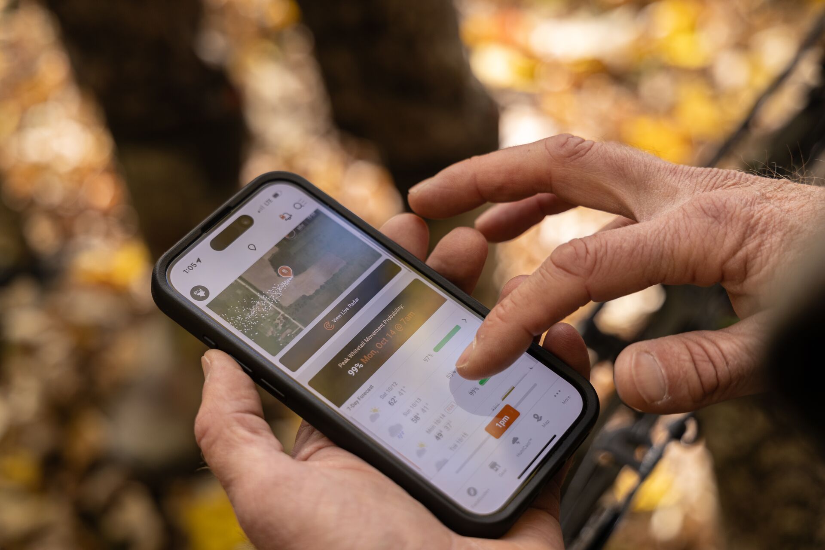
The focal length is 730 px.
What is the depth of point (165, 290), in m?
0.229
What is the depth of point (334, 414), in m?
0.222
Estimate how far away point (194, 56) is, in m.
0.323
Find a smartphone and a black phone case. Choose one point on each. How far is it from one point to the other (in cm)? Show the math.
Smartphone: at (373, 350), depth ≈ 23.5 cm
Black phone case: at (340, 422), depth ≈ 22.0 cm
Gap in the image plane ≈ 2.2 cm
Depth gap = 23.5 - 22.0 = 1.5 cm
Distance = sqrt(gap in the image plane^2 + depth gap^2) = sqrt(2.2^2 + 1.5^2) = 2.7 cm
